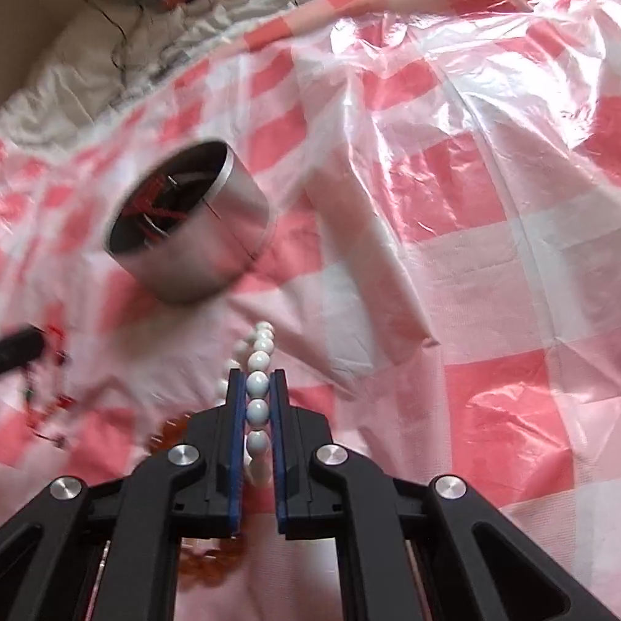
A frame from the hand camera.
(1) Quick one: is the tin located at (212, 252) under 0.2 meters wide? Answer yes or no.
Solution: Yes.
